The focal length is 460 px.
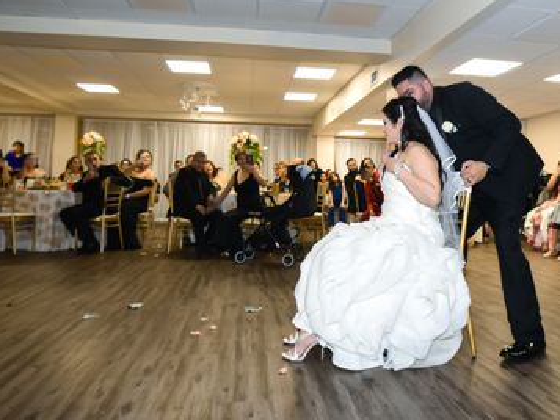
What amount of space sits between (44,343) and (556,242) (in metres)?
6.40

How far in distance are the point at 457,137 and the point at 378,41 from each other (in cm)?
395

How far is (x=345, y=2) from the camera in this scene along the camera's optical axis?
4.74m

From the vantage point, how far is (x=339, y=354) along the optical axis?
2381mm

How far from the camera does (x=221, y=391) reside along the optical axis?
2.21m

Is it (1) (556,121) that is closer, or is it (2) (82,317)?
(2) (82,317)

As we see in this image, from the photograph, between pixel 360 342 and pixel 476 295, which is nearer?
pixel 360 342

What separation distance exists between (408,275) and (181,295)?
241cm

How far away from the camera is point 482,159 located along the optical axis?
2369 millimetres

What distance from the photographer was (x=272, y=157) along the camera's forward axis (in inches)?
555

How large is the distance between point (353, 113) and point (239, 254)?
4.88m

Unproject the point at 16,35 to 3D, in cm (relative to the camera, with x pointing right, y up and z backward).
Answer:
(-326, 224, -602)

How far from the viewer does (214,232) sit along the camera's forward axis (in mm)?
6644

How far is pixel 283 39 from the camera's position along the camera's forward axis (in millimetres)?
5808

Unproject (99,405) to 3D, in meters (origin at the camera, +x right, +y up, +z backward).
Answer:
(-0.71, -0.77, -2.13)

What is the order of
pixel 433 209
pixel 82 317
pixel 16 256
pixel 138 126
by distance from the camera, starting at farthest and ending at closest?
pixel 138 126 → pixel 16 256 → pixel 82 317 → pixel 433 209

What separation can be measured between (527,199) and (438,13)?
2.92 meters

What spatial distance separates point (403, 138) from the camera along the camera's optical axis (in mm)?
2384

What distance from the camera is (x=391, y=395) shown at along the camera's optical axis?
2.09 m

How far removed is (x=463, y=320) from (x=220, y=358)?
4.23 feet

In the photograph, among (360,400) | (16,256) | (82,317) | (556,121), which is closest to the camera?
(360,400)

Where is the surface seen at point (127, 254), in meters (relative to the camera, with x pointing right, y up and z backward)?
(-1.98, -0.54, -6.63)

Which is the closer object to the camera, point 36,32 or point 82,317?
point 82,317
